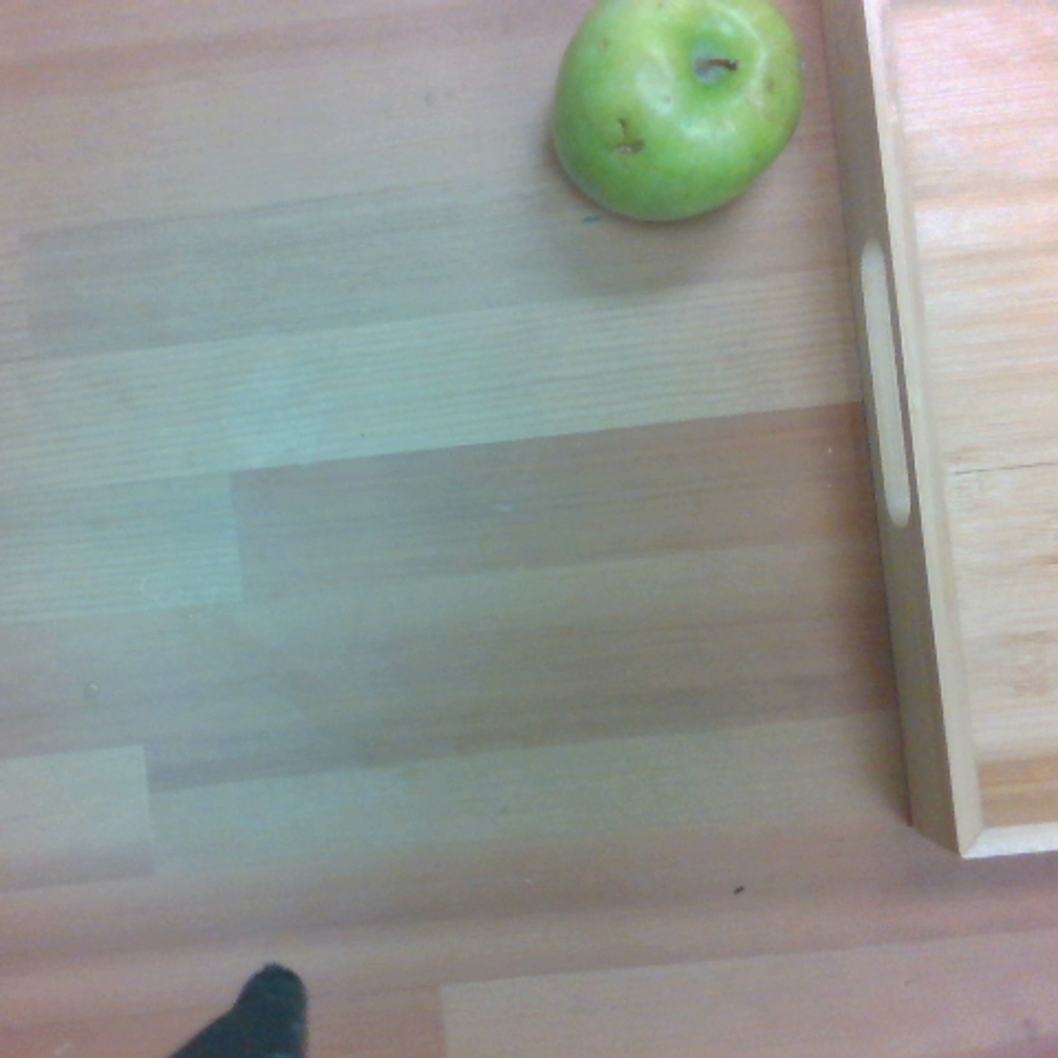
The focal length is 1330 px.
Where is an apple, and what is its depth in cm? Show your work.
Location: (677, 104)
Edge pixels: (554, 111), (801, 111)
Span in the image = 801 − 554 = 247 px
True span ≈ 7.6 cm
Depth = focal length × true span ÷ span in the image = 1330 × 7.6 ÷ 247 = 40.9 cm
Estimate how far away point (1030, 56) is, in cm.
45.0
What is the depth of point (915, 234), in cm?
44.4
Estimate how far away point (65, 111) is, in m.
0.475
